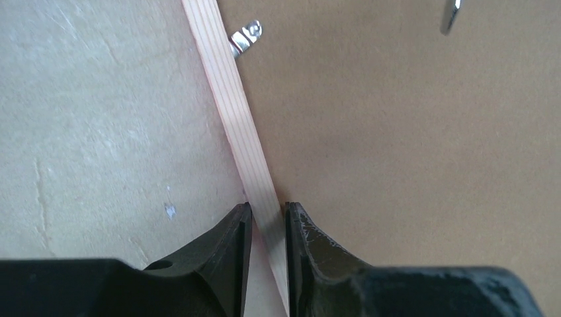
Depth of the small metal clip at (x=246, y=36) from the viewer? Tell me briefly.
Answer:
13.5 cm or so.
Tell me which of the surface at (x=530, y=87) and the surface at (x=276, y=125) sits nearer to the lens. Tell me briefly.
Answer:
The surface at (x=276, y=125).
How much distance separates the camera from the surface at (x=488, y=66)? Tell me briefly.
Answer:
Somewhere near 17.2 cm.
